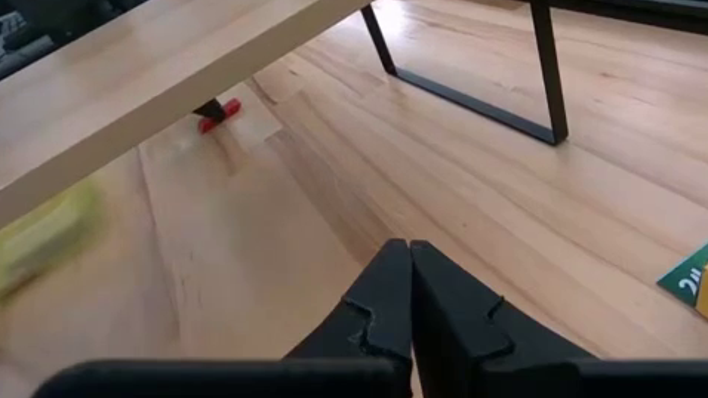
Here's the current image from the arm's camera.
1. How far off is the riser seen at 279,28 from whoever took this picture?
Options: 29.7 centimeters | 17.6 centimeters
17.6 centimeters
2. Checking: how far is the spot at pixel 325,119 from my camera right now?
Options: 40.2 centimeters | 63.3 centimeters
40.2 centimeters
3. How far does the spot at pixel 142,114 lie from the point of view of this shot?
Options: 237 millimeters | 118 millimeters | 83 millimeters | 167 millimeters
167 millimeters
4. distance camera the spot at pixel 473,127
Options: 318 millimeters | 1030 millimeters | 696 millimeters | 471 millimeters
318 millimeters
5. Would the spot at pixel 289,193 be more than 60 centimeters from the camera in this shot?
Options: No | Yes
No
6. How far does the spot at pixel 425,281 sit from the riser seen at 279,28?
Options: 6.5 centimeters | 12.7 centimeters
12.7 centimeters
